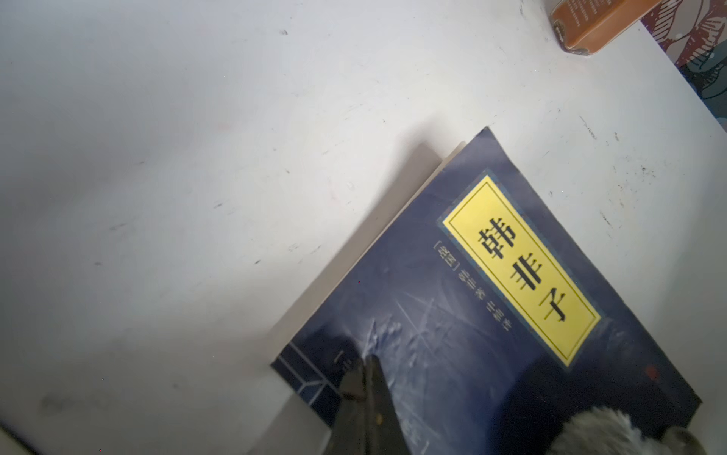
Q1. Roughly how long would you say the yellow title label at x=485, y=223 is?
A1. Looks like 9 centimeters.

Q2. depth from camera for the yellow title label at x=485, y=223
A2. It's about 12 centimeters away.

